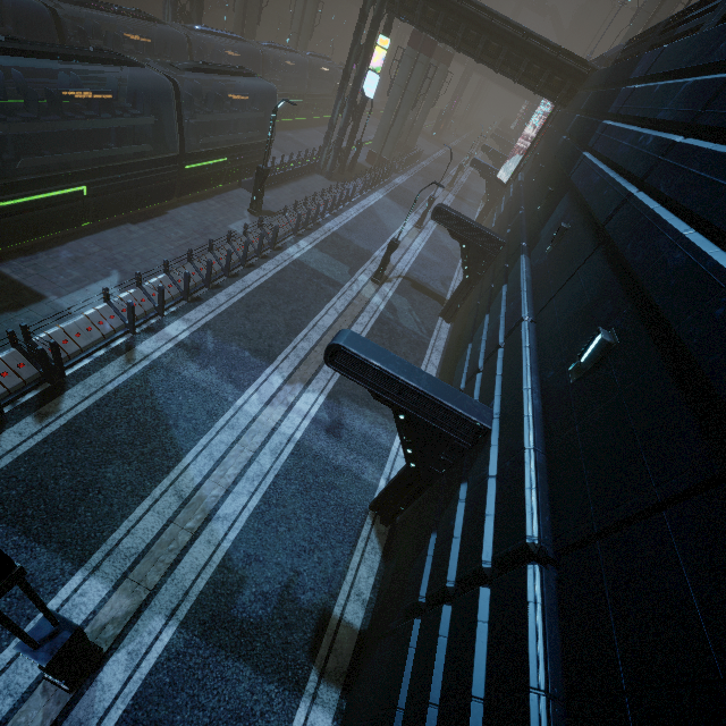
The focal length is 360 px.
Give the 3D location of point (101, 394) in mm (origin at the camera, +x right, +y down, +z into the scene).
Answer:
(-7012, 837, 9734)

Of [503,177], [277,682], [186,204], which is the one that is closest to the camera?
[277,682]

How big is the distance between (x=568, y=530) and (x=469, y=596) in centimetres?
172

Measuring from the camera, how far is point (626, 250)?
19.3ft

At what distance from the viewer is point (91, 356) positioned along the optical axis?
10.3 m

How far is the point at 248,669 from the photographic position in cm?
709

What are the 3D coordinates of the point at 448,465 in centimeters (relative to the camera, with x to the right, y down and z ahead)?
(187, 224, 793)

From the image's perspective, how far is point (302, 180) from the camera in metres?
25.6

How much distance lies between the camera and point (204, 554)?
8125 millimetres

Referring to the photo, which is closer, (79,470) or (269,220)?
(79,470)

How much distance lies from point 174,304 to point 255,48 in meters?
27.1

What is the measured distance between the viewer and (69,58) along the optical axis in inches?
456

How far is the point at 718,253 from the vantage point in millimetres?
4031

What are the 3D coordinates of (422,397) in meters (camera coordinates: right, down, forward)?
(1.18, 0.68, 7.18)

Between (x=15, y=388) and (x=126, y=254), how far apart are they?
6.91 m

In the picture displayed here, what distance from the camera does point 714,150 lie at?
5062mm

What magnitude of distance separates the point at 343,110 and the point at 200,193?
12654mm

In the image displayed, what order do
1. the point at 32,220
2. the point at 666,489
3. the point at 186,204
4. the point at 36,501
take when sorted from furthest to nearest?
the point at 186,204
the point at 32,220
the point at 36,501
the point at 666,489

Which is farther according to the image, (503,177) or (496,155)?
(496,155)

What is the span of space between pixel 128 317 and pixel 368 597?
10.3 metres

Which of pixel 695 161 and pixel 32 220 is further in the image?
pixel 32 220

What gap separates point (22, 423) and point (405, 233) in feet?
77.3

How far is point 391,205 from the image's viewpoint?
95.8 feet
